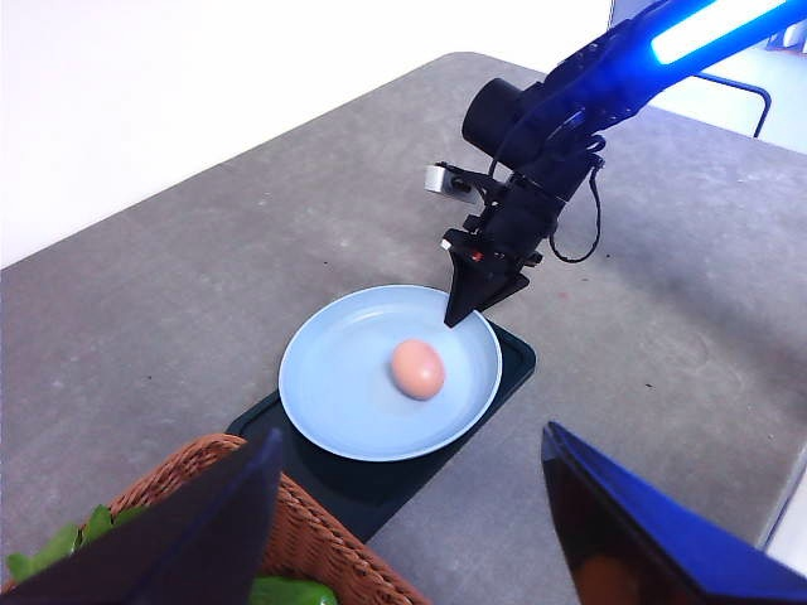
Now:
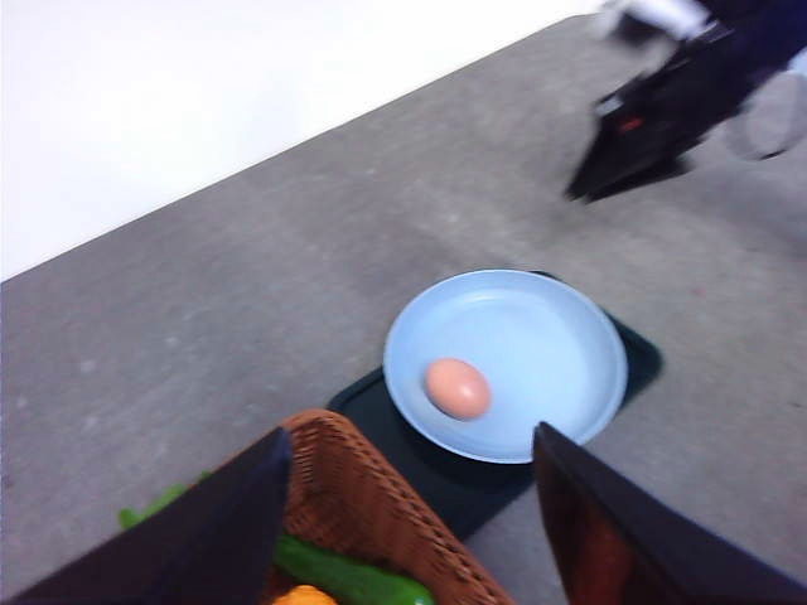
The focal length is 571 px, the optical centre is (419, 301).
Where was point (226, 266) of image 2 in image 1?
[114, 304]
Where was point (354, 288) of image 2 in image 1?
[249, 315]
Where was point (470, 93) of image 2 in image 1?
[355, 126]
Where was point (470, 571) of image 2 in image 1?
[368, 563]
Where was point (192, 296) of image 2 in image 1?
[78, 337]
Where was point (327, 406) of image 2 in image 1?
[225, 432]
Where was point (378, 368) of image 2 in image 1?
[276, 390]
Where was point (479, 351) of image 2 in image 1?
[373, 364]
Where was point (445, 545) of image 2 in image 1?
[344, 543]
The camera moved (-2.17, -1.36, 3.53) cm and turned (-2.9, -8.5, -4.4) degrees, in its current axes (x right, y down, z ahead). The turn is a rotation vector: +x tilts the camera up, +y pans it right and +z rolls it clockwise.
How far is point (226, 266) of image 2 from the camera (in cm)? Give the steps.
Same point in image 1: (114, 304)
Lens distortion: small
Without the rotation = (114, 304) rotated by (2.9, 8.5, 4.4) degrees = (217, 257)
Shift in x = 217 − 226 = -9 px, too small to triangulate
Depth ≈ 65.7 cm
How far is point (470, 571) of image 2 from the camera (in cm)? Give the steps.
Same point in image 1: (368, 563)
Lens distortion: small
Without the rotation = (368, 563) rotated by (2.9, 8.5, 4.4) degrees = (435, 526)
Shift in y = 526 − 571 = -45 px
Pixels from centre = 526 − 301 = 225 px
Depth = (focal length × move down − pixels from centre × move ahead) / shift = (571 × (-1.36) − 225 × 3.53) / (-45) = (-776.56 − 794.25) / (-45) = -1570.81 / (-45) = 34.9 cm
